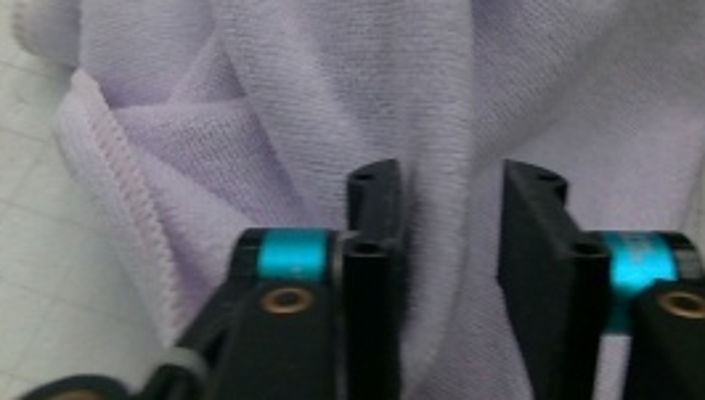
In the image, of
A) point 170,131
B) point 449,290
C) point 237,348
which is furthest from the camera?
point 170,131

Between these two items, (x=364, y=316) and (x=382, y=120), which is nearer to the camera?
(x=364, y=316)

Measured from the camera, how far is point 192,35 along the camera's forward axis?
142mm

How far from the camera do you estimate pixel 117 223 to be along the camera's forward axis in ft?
0.367

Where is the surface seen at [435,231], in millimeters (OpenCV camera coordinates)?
(14, 5, 97)

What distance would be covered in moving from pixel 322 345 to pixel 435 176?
43 mm

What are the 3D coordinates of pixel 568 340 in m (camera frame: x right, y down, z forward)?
(0.029, 0.019, 0.074)

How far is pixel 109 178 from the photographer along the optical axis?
0.112m

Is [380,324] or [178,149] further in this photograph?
[178,149]

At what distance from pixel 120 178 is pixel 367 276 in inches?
2.40

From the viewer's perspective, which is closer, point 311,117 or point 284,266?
point 284,266

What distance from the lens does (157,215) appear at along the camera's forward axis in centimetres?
11.7

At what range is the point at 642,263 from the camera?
75 millimetres

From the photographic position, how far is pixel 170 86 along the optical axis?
0.142m

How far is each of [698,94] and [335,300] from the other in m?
0.131

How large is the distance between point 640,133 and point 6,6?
0.198 m

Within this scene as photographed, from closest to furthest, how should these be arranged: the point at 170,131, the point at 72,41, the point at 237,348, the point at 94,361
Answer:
the point at 237,348 → the point at 170,131 → the point at 94,361 → the point at 72,41

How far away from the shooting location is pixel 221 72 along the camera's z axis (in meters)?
0.134

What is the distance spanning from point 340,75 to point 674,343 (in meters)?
0.076

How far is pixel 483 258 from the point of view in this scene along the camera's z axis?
0.456 ft

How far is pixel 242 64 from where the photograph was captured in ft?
0.376

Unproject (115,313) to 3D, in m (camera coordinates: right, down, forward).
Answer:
(-0.061, 0.029, 0.154)
